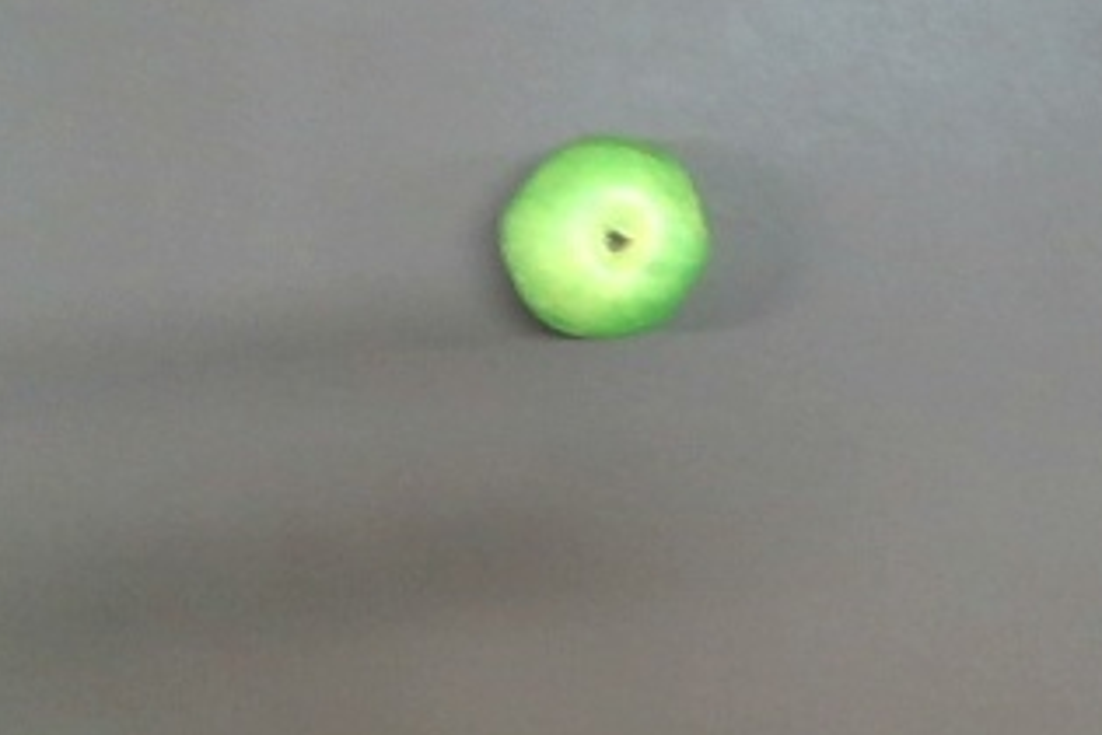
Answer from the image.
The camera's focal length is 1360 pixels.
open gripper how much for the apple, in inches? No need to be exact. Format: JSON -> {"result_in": 3}
